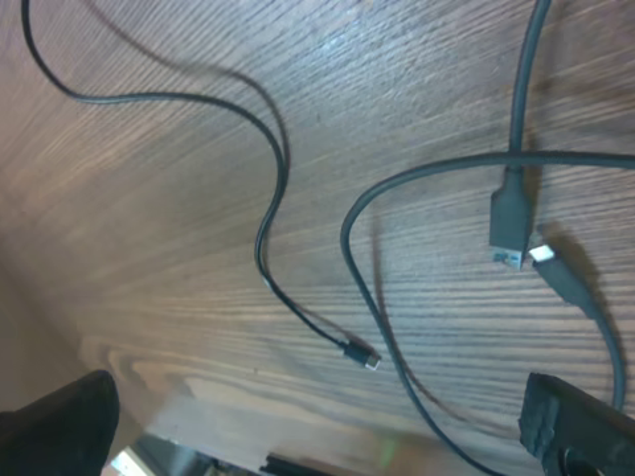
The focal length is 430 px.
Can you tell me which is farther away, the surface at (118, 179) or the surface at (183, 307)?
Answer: surface at (183, 307)
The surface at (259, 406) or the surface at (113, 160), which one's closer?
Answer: surface at (113, 160)
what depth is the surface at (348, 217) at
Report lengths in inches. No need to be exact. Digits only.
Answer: 8
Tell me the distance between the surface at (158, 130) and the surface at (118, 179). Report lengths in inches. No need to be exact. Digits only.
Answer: 3
